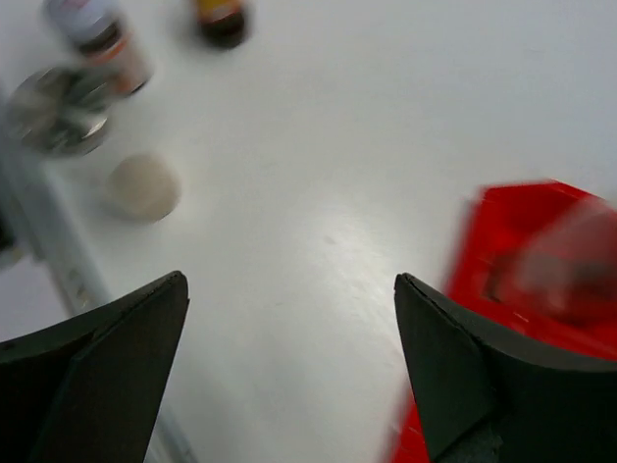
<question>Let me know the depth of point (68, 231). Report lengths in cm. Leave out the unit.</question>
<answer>38.9</answer>
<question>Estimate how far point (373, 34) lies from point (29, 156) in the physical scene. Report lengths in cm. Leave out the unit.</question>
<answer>40.8</answer>
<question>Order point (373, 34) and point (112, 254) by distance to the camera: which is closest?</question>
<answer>point (112, 254)</answer>
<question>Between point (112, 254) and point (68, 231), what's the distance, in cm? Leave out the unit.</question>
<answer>5.6</answer>
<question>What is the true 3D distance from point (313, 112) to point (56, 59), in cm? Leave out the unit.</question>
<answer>31.0</answer>
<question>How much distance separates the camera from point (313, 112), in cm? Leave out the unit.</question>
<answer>41.9</answer>
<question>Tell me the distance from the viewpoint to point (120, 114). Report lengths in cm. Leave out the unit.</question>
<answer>42.4</answer>
